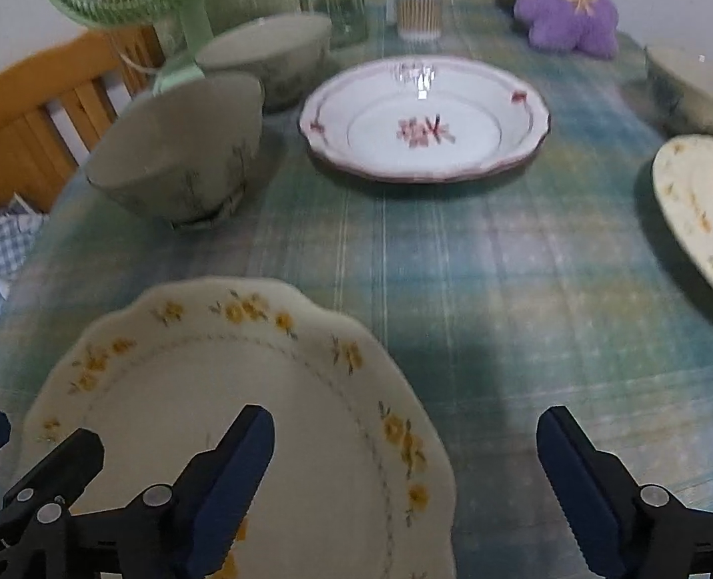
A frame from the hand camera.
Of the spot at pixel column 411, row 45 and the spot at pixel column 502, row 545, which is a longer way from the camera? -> The spot at pixel column 411, row 45 sits farther back.
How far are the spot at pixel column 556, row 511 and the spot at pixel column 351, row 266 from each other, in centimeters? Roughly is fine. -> I'd say 16 cm.
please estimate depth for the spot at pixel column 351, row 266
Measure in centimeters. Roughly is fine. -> It's about 23 cm away.
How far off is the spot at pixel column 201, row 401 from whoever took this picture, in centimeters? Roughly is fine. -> Looks like 18 cm.
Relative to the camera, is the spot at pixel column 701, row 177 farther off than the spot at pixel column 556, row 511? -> Yep
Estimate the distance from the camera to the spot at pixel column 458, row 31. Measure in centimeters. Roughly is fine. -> It's 44 cm away.
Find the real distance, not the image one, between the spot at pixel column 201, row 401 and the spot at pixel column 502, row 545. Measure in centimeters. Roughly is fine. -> 15 cm or so.
